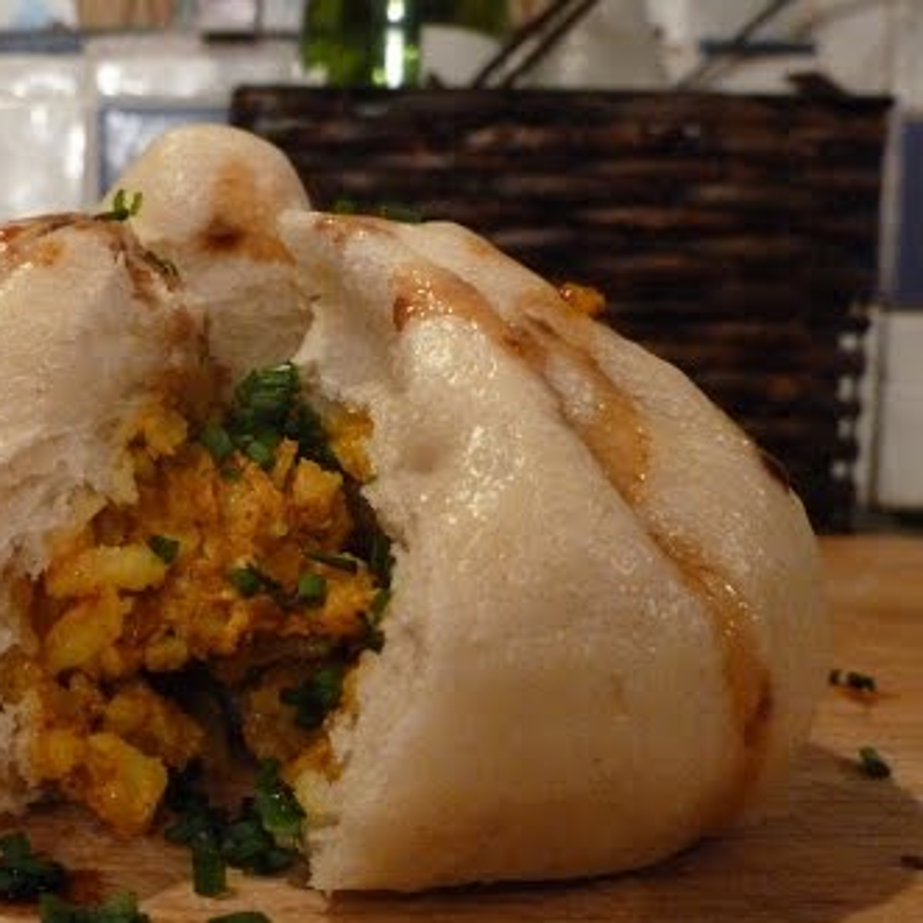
In this picture, how far from the camera is the wicker basket at pixel <651, 227>? [cm] Use a full sentence.
Answer: The estimated depth of the wicker basket at pixel <651, 227> from the camera is 76 centimeters.
The spot at <48, 419> — depth? [cm] Tell me briefly.
Answer: The depth of the spot at <48, 419> is 51 centimeters.
Depth estimate for the spot at <43, 695>, please. [cm] Use a full sentence.
Answer: From the lens, the spot at <43, 695> is about 52 centimeters away.
Which lies at the greater depth: the spot at <40, 6> or the spot at <511, 402>? Use a full sentence.
Answer: Of the spot at <40, 6> and the spot at <511, 402>, the one sitting further away is the spot at <40, 6>.
How far from the wicker basket at pixel <651, 227> is the spot at <511, 402>? [cm] Use a full sentence.
Answer: The estimated distance from the wicker basket at pixel <651, 227> to the spot at <511, 402> is 29 centimeters.
